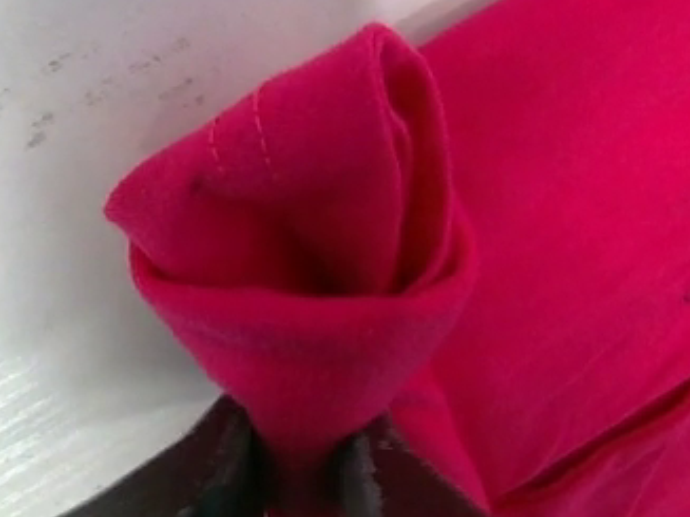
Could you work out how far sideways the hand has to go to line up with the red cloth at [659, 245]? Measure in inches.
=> 2.8 inches to the right
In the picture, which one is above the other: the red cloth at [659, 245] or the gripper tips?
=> the red cloth at [659, 245]
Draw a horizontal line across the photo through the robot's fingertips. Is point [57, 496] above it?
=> no
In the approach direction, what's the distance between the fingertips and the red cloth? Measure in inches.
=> 1.4 inches
